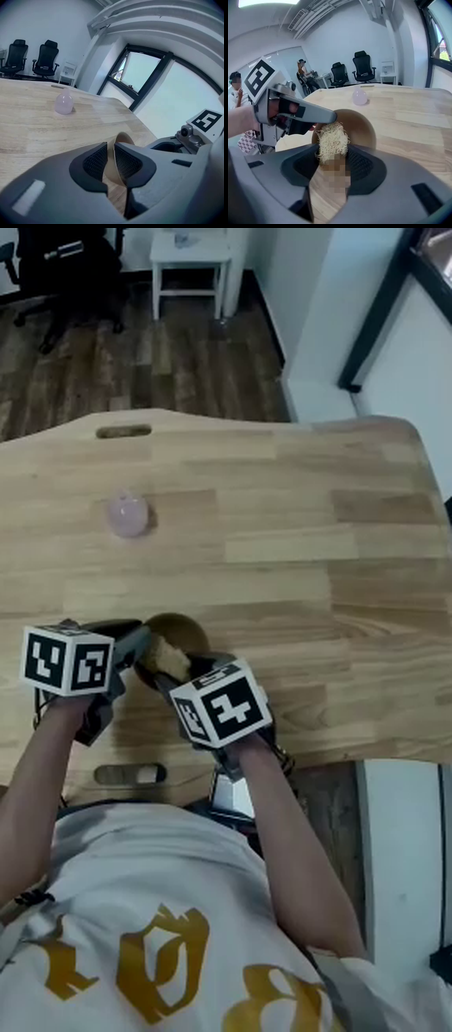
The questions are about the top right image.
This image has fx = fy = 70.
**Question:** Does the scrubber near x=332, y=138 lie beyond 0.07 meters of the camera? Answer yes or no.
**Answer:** Yes

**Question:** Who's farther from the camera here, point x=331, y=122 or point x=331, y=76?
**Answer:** Point x=331, y=76

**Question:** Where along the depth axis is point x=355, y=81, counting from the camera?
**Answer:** Around 2.4 meters

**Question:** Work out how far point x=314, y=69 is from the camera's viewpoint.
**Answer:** Around 2.7 meters

